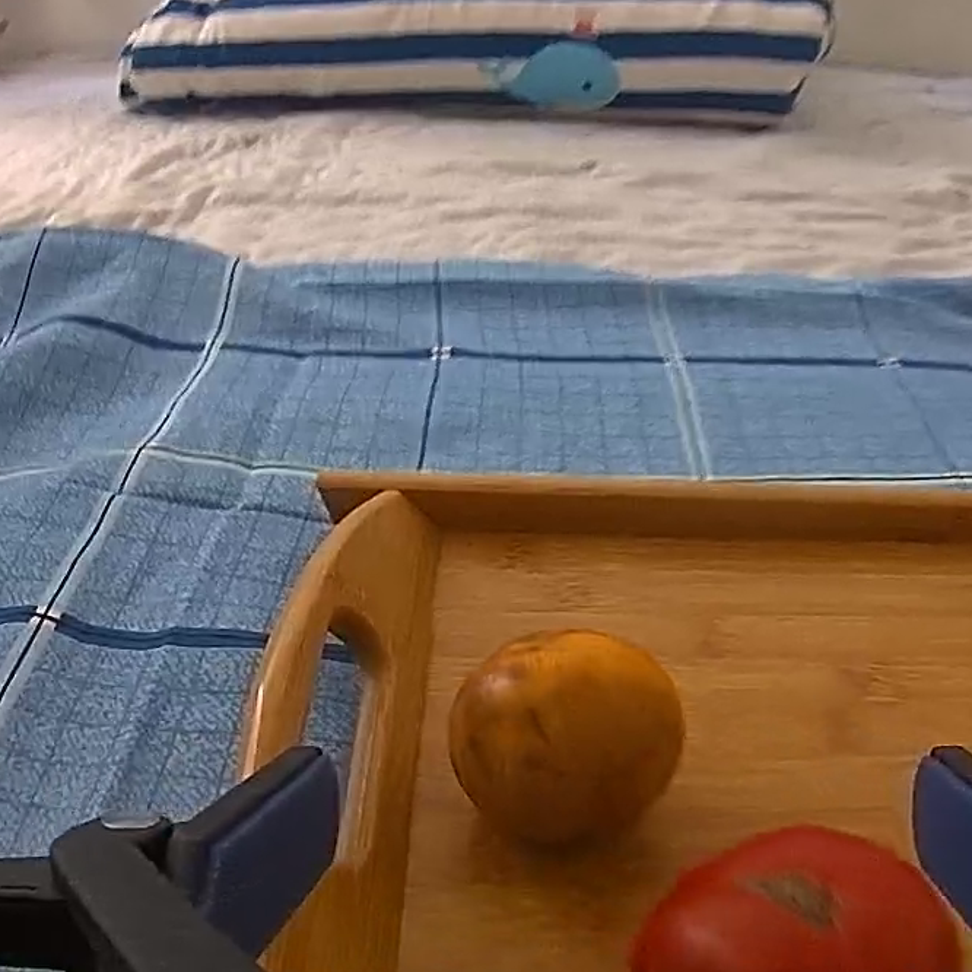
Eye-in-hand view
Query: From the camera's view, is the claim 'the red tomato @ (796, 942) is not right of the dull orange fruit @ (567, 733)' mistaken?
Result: Yes.
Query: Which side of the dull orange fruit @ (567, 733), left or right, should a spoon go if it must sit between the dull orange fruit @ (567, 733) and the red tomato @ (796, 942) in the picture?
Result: Right.
